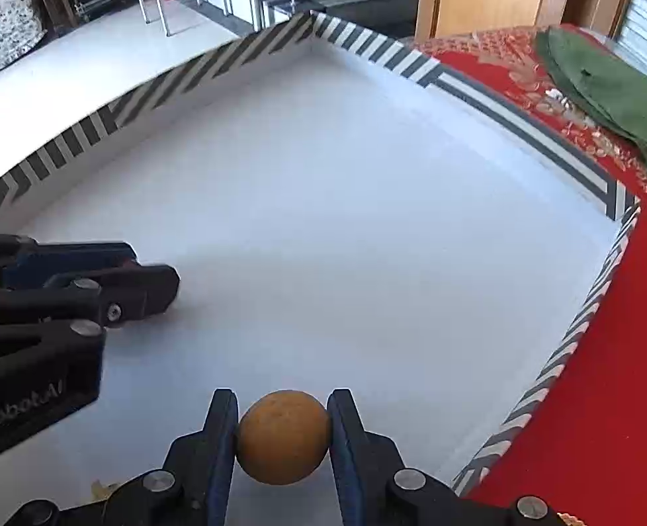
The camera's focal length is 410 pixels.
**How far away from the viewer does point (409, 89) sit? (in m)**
Roughly 0.217 meters.

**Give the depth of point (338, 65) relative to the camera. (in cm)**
It's 24.0 centimeters away.

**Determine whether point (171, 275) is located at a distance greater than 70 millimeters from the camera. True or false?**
True

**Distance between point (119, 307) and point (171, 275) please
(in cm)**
Estimated: 2.8 centimeters.

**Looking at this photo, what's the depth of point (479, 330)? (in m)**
Point (479, 330) sits about 0.150 meters away.

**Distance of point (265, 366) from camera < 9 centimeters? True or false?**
False

